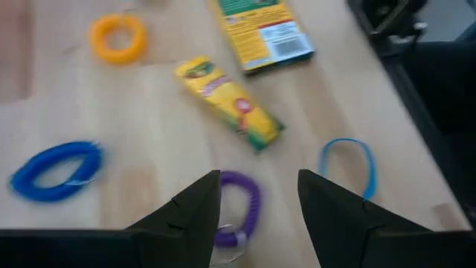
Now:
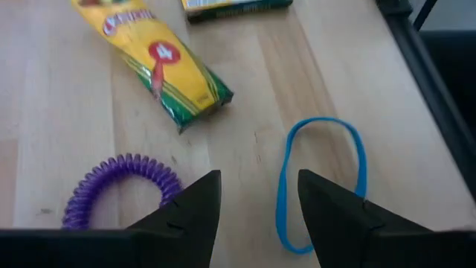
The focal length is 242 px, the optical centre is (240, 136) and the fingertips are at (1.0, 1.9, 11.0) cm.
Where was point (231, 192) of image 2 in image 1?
[291, 192]
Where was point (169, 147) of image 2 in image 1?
[248, 165]
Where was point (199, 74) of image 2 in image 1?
[266, 117]
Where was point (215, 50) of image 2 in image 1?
[266, 95]
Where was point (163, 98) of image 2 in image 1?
[246, 136]
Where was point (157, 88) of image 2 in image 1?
[242, 129]
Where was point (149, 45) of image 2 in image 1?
[233, 102]
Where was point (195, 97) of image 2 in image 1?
[265, 132]
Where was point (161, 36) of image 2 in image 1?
[239, 95]
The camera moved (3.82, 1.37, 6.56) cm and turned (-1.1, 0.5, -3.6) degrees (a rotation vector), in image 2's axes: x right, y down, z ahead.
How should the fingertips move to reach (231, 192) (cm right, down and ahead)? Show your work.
In image 1: (291, 192)
Lens distortion: small
With the camera's turn undone = (291, 192) rotated by (1.1, -0.5, 3.6) degrees = (285, 190)
Disparity in x = 285 − 231 = 54 px
Pixels from centre = 285 − 240 = 45 px
Depth = (focal length × move right − pixels from centre × move ahead) ÷ disparity = (242 × 3.82 − 45 × 6.56) ÷ 54 = (924.44 − 295.2) ÷ 54 = 629.24 ÷ 54 = 11.7 cm
Right of the camera = (x − centre x) × depth ÷ focal length = (231 − 240) × 11.7 ÷ 242 = -0.4 cm
Down from the camera = (y − centre y) × depth ÷ focal length = (192 − 136) × 11.7 ÷ 242 = 2.7 cm
From the fingertips = (right, down, depth) − fingertips = (-0.4, 2.7, 11.7) − (1.0, 1.9, 11.0) = (-1.4, 0.8, 0.7) cm
Between the fingers? yes
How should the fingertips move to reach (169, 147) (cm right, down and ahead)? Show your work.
In image 1: (248, 165)
Lens distortion: small
With the camera's turn undone = (248, 165) rotated by (1.1, -0.5, 3.6) degrees = (244, 161)
Disparity in x = 244 − 169 = 75 px
Pixels from centre = 244 − 240 = 4 px
Depth = (focal length × move right − pixels from centre × move ahead) ÷ disparity = (242 × 3.82 − 4 × 6.56) ÷ 75 = (924.44 − 26.24) ÷ 75 = 898.2 ÷ 75 = 12.0 cm
Right of the camera = (x − centre x) × depth ÷ focal length = (169 − 240) × 12.0 ÷ 242 = -3.5 cm
Down from the camera = (y − centre y) × depth ÷ focal length = (147 − 136) × 12.0 ÷ 242 = 0.5 cm
From the fingertips = (right, down, depth) − fingertips = (-3.5, 0.5, 12.0) − (1.0, 1.9, 11.0) = (-4.5, -1.4, 1.0) cm
Between the fingers? maybe
